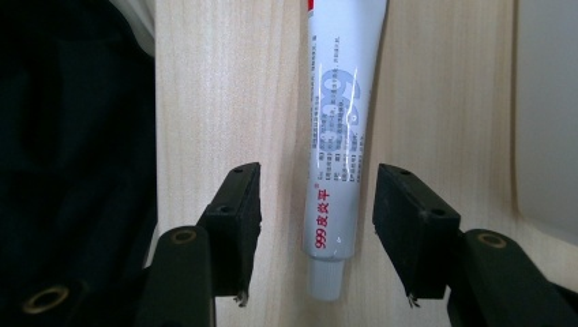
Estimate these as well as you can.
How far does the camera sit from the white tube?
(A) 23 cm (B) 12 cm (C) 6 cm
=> (B)
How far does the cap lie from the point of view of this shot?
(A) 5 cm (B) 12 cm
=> (B)
